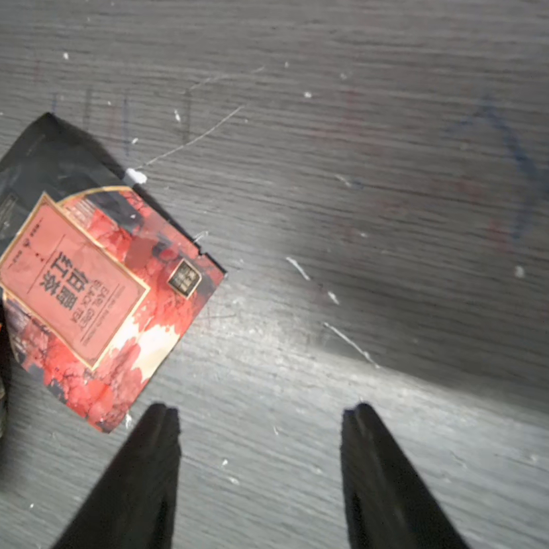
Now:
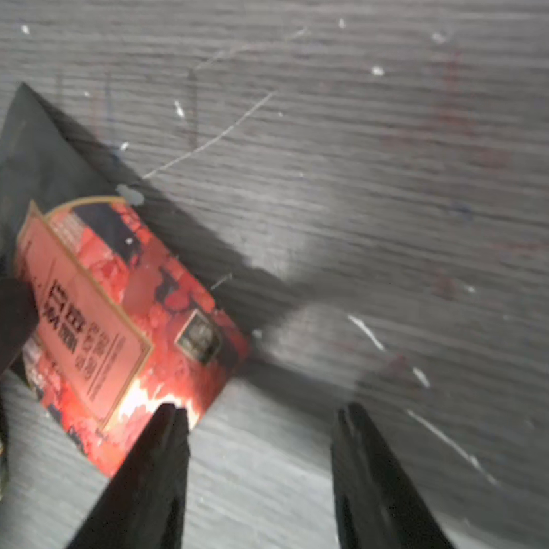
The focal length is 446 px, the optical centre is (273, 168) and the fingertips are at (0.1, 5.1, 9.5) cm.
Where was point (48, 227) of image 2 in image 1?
[59, 212]
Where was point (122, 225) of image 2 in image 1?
[128, 205]
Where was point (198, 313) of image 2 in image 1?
[185, 261]
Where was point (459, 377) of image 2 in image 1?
[356, 295]
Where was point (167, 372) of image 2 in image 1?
[157, 306]
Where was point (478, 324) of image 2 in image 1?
[367, 258]
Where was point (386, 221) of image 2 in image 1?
[312, 191]
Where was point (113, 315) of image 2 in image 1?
[116, 271]
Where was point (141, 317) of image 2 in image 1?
[140, 268]
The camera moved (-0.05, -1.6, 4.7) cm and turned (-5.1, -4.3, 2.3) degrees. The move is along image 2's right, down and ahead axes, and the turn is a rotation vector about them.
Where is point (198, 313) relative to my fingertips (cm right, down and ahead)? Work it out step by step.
Match in image 1: (185, 261)
Lens distortion: small
Without the rotation = (185, 261) rotated by (5.1, 4.3, -2.3) degrees = (223, 222)
Shift in y = 222 − 313 = -91 px
Pixels from centre = 222 − 168 = 54 px
Depth = (focal length × move down − pixels from centre × move ahead) / shift = (446 × (-1.6) − 54 × 4.7) / (-91) = (-713.6 − 253.8) / (-91) = -967.4 / (-91) = 10.6 cm
Right of the camera ≈ -1.8 cm
Down from the camera ≈ 3.2 cm
From the fingertips = (right, down, depth) − fingertips = (-1.8, 3.2, 10.6) − (0.1, 5.1, 9.5) = (-1.9, -1.9, 1.1) cm
Between the fingers? no
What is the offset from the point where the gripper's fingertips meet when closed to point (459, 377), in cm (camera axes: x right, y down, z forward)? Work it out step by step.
Match in image 1: (356, 295)
Lens distortion: small
Without the rotation = (356, 295) rotated by (5.1, 4.3, -2.3) degrees = (393, 251)
Shift in y = 251 − 377 = -126 px
Pixels from centre = 251 − 168 = 83 px
Depth = (focal length × move down − pixels from centre × move ahead) / shift = (446 × (-1.6) − 83 × 4.7) / (-126) = (-713.6 − 390.1) / (-126) = -1103.7 / (-126) = 8.8 cm
Right of the camera ≈ 3.7 cm
Down from the camera ≈ 3.8 cm
From the fingertips = (right, down, depth) − fingertips = (3.7, 3.8, 8.8) − (0.1, 5.1, 9.5) = (3.6, -1.3, -0.7) cm
Between the fingers? maybe
